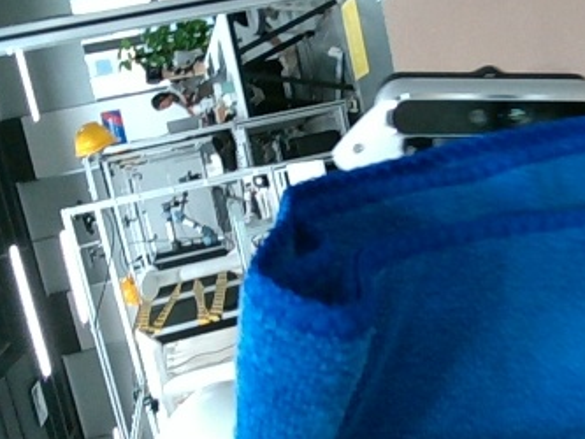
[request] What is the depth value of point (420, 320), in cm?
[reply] 13.2 centimeters.
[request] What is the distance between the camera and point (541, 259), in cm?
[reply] 13.2 centimeters.
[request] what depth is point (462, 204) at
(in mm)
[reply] 132 millimeters.
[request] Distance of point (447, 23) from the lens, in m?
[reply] 1.156 meters.
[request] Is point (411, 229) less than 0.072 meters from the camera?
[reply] No.
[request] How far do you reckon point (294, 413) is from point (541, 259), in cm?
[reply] 6.1 centimeters.
